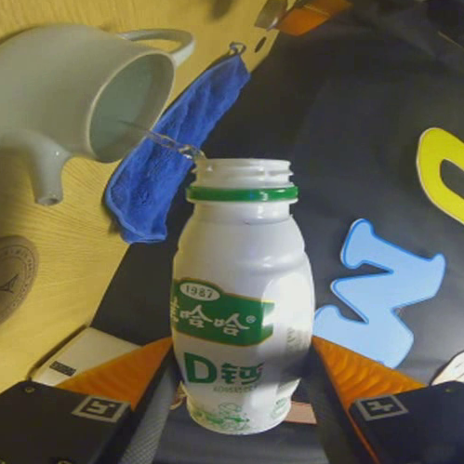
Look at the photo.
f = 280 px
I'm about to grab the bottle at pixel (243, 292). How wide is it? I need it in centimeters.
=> 5.5 cm
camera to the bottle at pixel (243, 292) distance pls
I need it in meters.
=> 0.092 m
